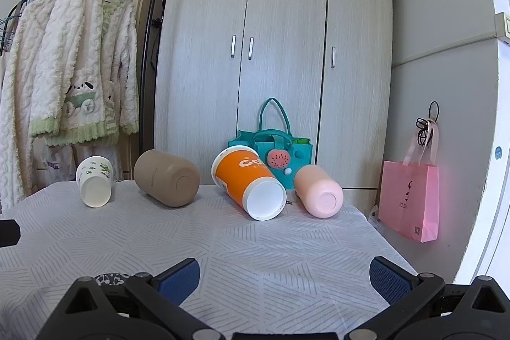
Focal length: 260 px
(1) Can you tell whether the pink cup near x=318, y=191 is broader than 0.026 m?
Solution: yes
(2) Which is the closer of the two, the pink bag near x=410, y=197 or the tan cup near x=166, y=177?
Solution: the tan cup
(3) Depth-wise, which is further back, the orange cup near x=247, y=182 or the grey wardrobe?
Solution: the grey wardrobe
(4) Tell me the distance between the camera and the pink cup near x=318, y=191.
Solution: roughly 0.364 m
(5) how far the teal bag near x=277, y=151 from the tan cup near x=166, y=177
Solution: roughly 0.580 m
